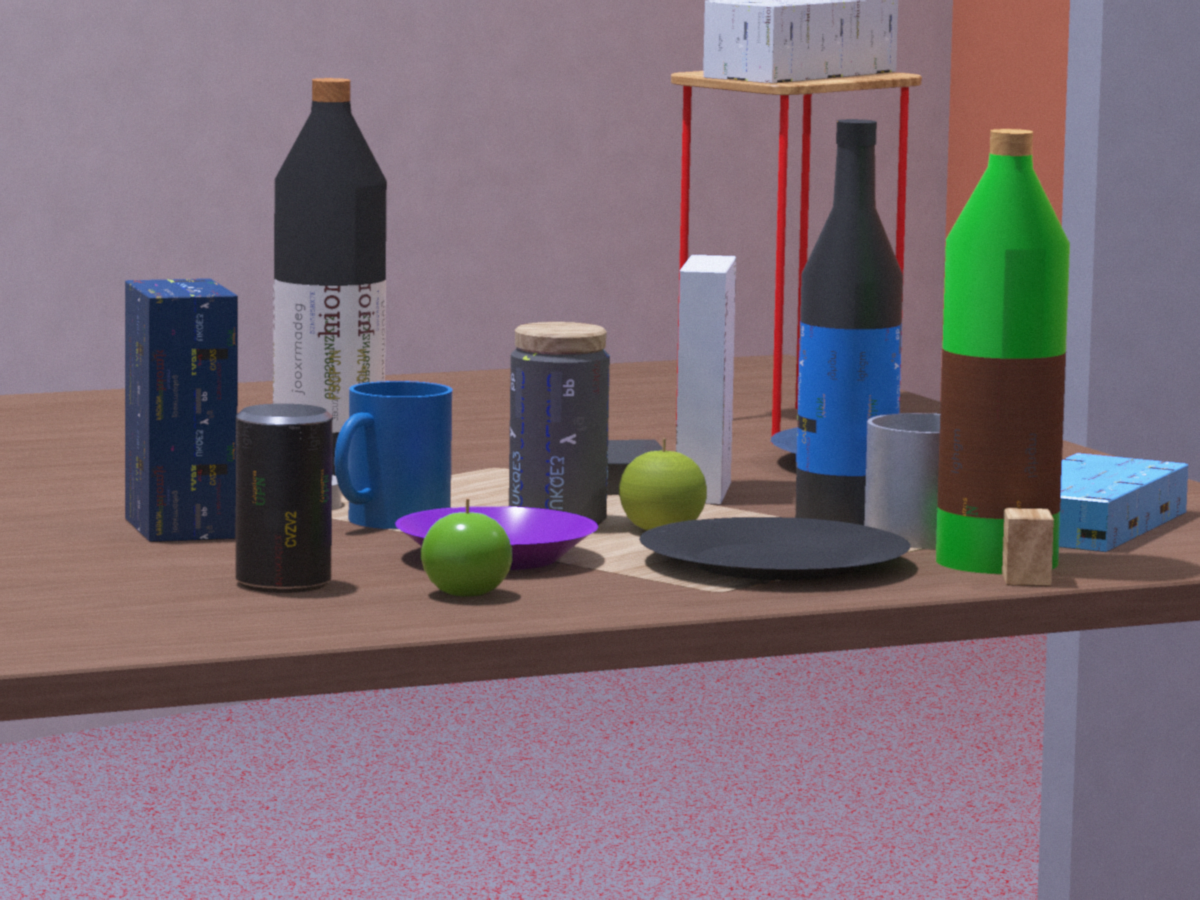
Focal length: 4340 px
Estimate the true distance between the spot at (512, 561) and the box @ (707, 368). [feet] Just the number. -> 1.1
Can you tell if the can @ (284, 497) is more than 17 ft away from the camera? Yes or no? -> No
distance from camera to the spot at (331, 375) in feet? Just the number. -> 11.1
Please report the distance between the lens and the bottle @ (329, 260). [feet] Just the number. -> 11.0
